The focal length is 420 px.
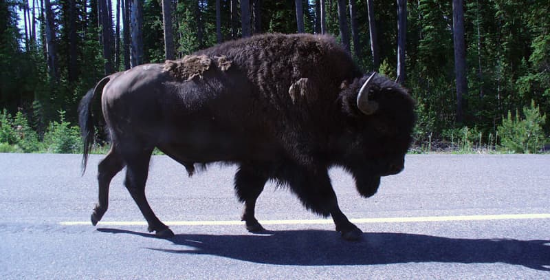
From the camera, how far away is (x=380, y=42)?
31750 millimetres

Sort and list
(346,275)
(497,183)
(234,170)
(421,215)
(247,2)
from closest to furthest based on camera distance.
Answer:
(346,275) → (421,215) → (497,183) → (234,170) → (247,2)

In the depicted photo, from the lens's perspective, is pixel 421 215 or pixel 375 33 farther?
pixel 375 33

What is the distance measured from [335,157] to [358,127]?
358 mm

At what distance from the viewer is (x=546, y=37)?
1709 centimetres

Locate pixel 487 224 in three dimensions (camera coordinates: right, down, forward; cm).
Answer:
(210, 84, 418)

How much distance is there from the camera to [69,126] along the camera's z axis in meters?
19.9

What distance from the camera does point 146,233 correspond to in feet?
13.7

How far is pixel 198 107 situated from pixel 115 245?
1.47 m

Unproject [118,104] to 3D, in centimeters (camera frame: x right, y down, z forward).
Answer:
(-154, -35, 417)

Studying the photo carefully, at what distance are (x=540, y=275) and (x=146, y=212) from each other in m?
3.35

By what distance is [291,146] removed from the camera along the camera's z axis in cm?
384

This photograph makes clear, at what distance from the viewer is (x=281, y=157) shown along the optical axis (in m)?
4.00

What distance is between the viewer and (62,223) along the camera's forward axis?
4504 millimetres

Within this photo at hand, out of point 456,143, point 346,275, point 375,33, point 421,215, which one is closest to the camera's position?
point 346,275

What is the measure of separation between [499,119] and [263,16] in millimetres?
20685

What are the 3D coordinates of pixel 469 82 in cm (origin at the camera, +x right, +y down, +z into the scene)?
(835, -245, 1819)

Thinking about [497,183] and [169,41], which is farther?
[169,41]

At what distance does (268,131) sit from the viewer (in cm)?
396

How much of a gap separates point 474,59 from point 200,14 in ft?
68.2

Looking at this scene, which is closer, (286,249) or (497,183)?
(286,249)

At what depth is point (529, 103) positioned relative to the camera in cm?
1748

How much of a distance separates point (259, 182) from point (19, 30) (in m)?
37.8
